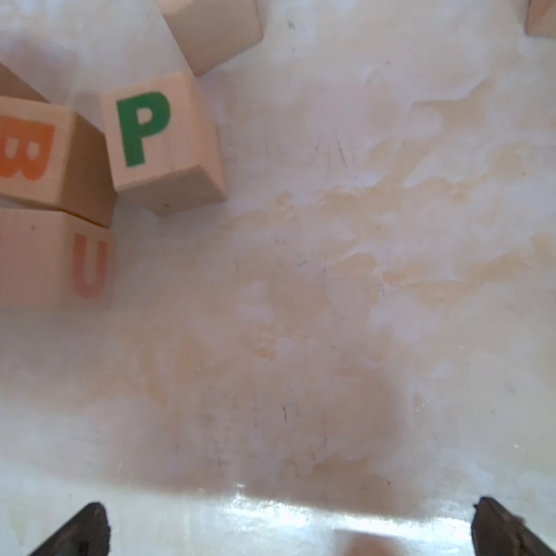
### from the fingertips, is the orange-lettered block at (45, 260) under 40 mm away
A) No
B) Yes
A

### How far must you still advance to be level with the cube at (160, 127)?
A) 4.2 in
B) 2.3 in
B

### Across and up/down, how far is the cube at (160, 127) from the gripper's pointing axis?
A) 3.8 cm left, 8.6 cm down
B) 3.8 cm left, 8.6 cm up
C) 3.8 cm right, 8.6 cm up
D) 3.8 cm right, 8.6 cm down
B

